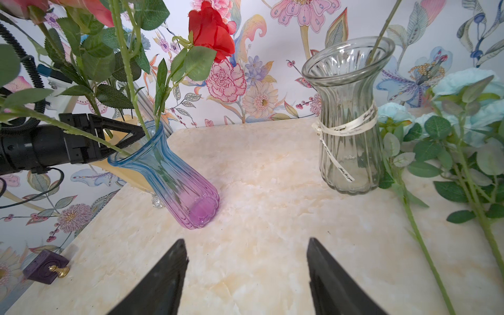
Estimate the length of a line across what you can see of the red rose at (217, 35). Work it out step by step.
Physical size: about 8.0 cm
Endpoints: (189, 12), (234, 50)
Size in the image = sqrt((234 - 189)^2 + (50 - 12)^2) = 59 px
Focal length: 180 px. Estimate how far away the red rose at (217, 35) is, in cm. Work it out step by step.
Depth = focal length * physical size / size in the image = 180 * 8.0 / 59 = 24.4 cm
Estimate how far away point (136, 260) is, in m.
0.410
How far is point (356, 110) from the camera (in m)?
0.223
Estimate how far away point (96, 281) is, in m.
0.414
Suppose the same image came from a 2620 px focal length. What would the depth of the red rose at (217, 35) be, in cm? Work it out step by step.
Depth = focal length * physical size / size in the image = 2620 * 8.0 / 59 = 355.3 cm
